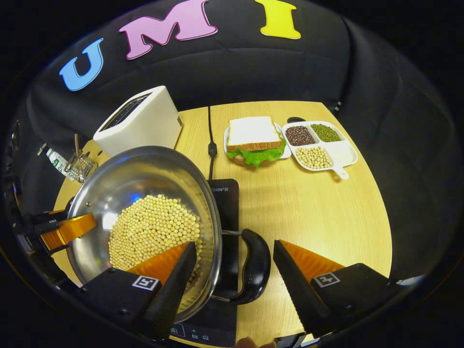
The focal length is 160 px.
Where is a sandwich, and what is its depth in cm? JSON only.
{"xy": [256, 143], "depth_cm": 27.4}
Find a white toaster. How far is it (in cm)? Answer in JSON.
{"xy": [145, 122], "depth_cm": 25.1}
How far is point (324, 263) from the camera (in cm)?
8.4
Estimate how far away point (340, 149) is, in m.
0.281
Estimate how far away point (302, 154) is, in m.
0.291
